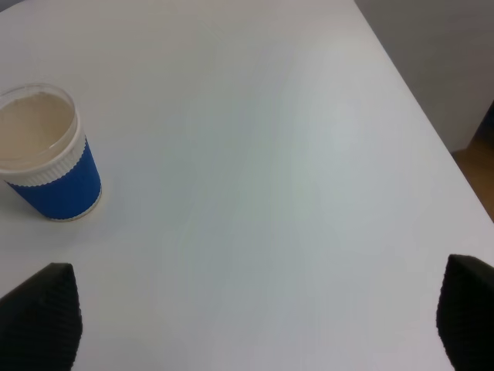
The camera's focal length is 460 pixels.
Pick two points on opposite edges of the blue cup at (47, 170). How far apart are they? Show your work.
Actual size ≈ 11.3 cm
Edge pixels: (20, 87), (64, 220)
Size in the image = √((64 − 20)² + (220 − 87)²) = 140 px
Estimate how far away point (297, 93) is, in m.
0.498
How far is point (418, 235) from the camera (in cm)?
39.1
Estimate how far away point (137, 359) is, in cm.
33.7
